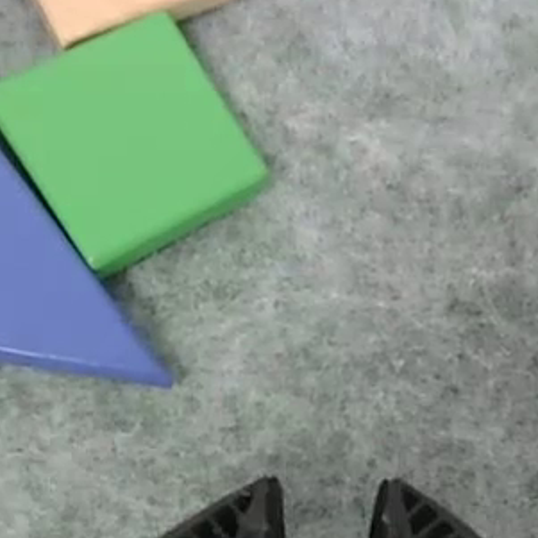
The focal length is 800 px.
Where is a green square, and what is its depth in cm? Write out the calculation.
Location: (120, 127)
Endpoints: (71, 51), (186, 234)
Span in pixels = sqrt((186 - 71)**2 + (234 - 51)**2) = 216 px
Physical span ~ 3.6 cm
Depth = focal length * physical span / span in pixels = 800 * 3.6 / 216 = 13.3 cm
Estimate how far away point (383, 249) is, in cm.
15.6
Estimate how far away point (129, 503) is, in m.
0.140
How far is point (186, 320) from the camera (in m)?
0.146
